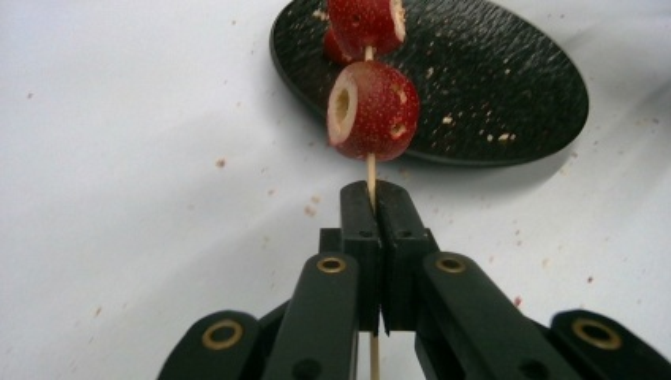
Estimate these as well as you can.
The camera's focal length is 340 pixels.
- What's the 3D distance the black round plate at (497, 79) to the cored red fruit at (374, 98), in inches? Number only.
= 7.8
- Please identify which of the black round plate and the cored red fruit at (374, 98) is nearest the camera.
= cored red fruit
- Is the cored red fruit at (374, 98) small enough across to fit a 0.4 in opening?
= Nope
